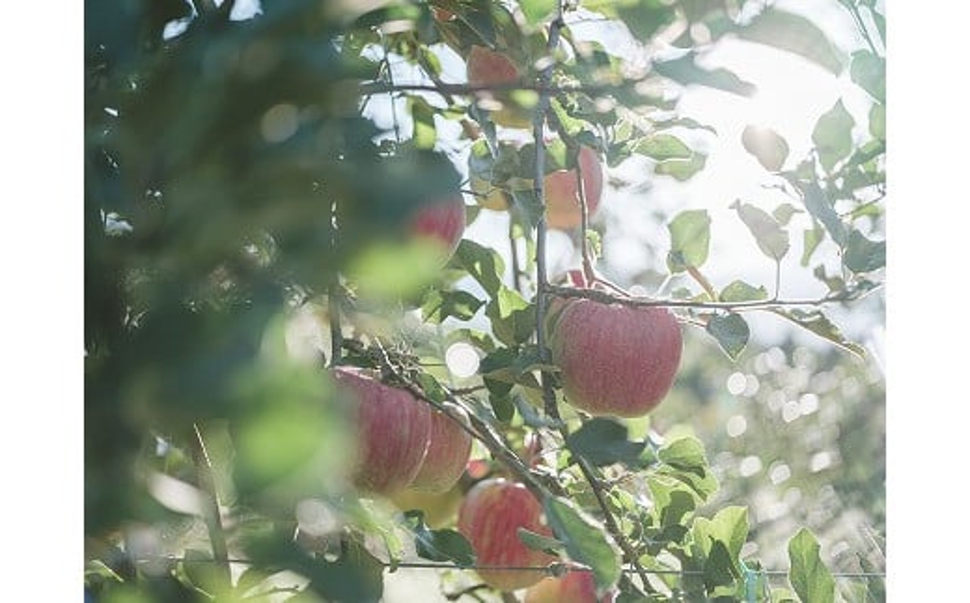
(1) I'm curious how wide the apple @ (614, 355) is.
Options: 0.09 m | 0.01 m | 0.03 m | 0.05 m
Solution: 0.09 m
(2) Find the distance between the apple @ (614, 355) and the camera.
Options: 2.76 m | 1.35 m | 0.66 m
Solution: 1.35 m
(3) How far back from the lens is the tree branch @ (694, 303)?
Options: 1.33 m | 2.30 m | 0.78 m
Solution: 1.33 m
